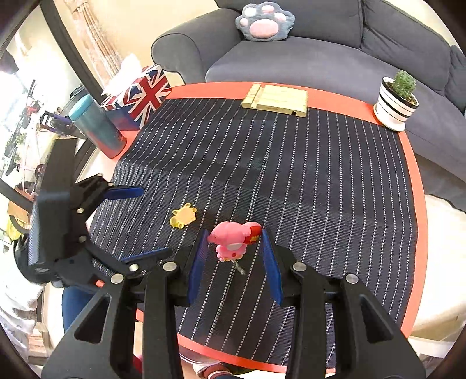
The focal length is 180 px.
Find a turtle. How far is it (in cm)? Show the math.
Location: (183, 217)
Edge pixels: (178, 209), (188, 225)
Size in pixels = sqrt((188 - 178)**2 + (225 - 209)**2) = 19 px
Actual size ~ 2.6 cm
Distance = focal length * actual size / size in pixels = 180 * 2.6 / 19 = 24.6 cm
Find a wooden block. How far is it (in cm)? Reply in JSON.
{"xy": [275, 101], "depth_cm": 31.3}
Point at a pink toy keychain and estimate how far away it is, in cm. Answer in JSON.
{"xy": [233, 240], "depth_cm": 11.9}
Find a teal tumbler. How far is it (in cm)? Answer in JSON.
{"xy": [98, 127], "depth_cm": 27.8}
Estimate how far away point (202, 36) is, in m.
0.466
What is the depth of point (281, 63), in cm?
48.3
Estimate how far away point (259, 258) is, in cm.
20.9
